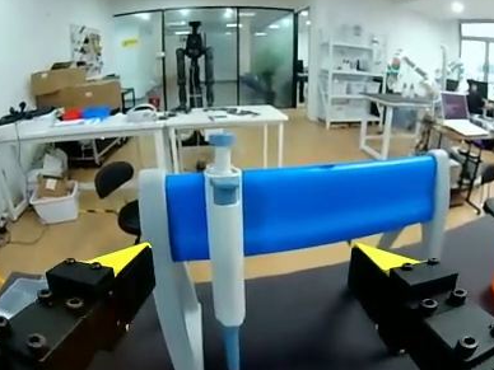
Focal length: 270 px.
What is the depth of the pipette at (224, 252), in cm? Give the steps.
Real span ~ 2.4 cm
Edges: (209, 253), (244, 251)
Span in pixels = sqrt((244 - 209)**2 + (253 - 251)**2) = 35 px
Distance from the camera = focal length * real span / span in pixels = 270 * 2.4 / 35 = 18.5 cm
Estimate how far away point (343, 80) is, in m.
4.356
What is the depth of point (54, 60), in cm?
272.4
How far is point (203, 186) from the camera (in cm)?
19.8
